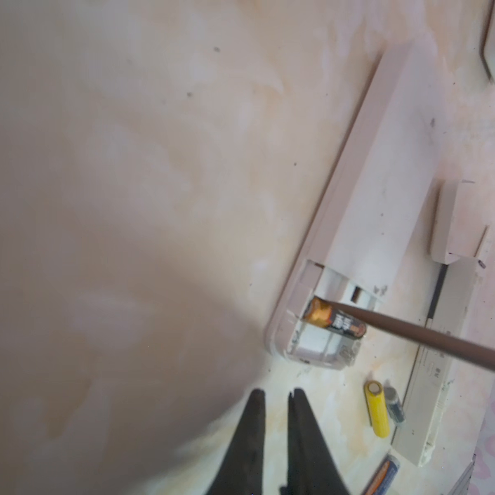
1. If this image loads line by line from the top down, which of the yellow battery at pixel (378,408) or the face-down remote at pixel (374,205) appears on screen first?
the face-down remote
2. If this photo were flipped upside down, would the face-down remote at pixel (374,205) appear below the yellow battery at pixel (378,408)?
yes
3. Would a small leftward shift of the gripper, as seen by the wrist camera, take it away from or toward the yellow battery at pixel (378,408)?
away from
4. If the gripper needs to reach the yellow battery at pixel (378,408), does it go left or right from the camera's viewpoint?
right
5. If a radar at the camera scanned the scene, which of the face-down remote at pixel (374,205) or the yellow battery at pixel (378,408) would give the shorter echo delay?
the face-down remote
